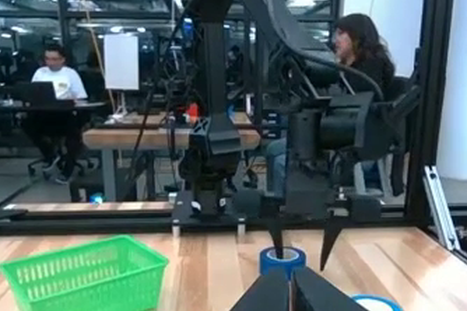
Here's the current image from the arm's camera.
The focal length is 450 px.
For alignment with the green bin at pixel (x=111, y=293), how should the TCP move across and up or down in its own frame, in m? Left: 0.152m, down: 0.186m
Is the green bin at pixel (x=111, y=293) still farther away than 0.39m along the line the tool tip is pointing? No
